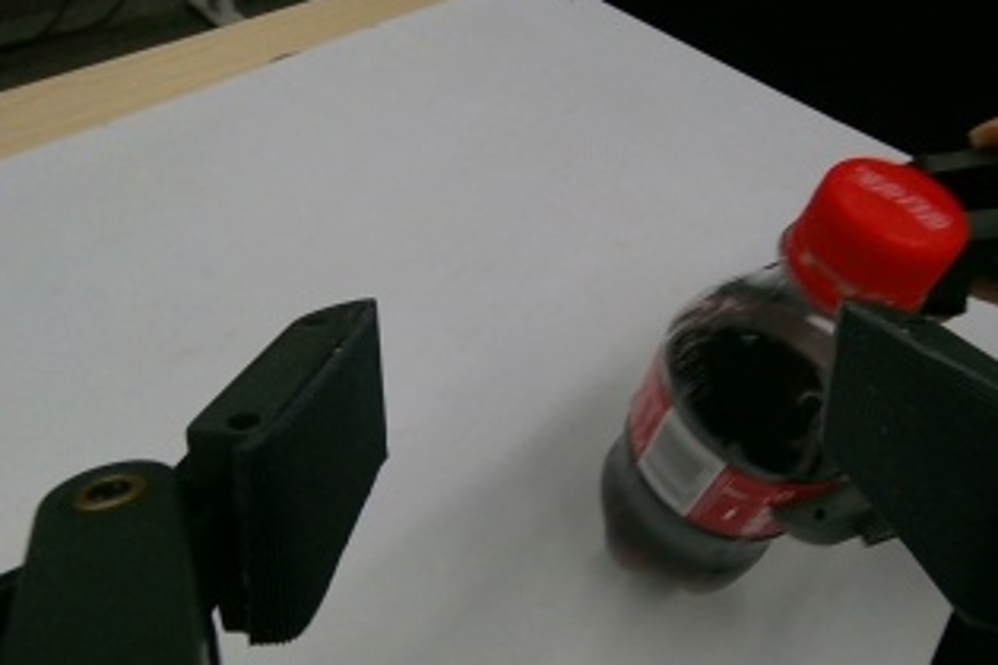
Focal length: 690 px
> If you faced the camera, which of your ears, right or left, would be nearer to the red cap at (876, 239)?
left
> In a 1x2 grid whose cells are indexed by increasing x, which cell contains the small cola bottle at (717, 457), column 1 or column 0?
column 1
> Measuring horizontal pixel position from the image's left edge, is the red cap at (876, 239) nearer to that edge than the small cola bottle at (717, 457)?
no
